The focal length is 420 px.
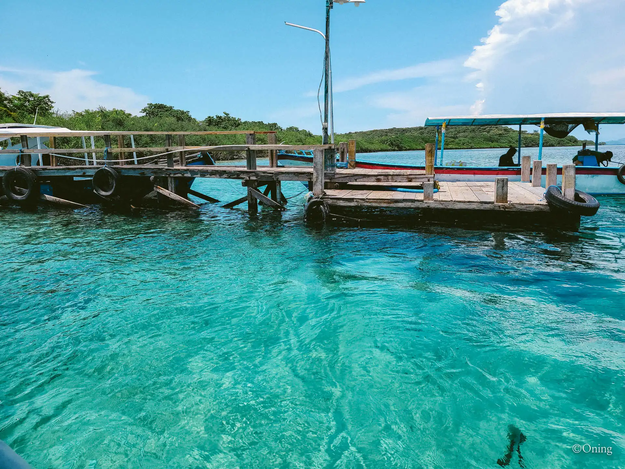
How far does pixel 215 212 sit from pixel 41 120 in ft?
104

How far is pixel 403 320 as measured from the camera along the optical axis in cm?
619

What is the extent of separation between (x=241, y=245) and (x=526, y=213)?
724 centimetres

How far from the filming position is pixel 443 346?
5.40m

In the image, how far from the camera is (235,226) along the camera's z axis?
1324cm

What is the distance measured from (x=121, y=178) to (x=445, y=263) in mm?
12542

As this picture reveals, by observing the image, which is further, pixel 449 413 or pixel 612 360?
pixel 612 360

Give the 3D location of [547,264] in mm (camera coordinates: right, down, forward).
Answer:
(4827, 625, 8703)

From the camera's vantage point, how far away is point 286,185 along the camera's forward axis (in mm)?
30906

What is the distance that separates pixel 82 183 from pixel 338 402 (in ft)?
58.7

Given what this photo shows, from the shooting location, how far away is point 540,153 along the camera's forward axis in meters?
17.0

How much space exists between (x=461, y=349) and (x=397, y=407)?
1.46 m

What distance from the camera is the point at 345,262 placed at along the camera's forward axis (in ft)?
30.2

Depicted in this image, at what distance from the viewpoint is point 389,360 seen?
204 inches

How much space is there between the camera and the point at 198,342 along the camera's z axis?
222 inches

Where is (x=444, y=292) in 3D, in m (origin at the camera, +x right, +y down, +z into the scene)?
(2.25, 0.99, 7.24)

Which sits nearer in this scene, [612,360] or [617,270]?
[612,360]

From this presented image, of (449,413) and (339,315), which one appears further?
(339,315)

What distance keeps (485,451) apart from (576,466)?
71 centimetres

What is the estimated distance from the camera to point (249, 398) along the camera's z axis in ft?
14.7

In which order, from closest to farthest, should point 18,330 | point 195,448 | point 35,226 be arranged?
point 195,448 → point 18,330 → point 35,226

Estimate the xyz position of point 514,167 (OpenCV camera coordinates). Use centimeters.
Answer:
(863, -285, 1816)

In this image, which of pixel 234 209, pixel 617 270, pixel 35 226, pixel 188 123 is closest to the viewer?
pixel 617 270
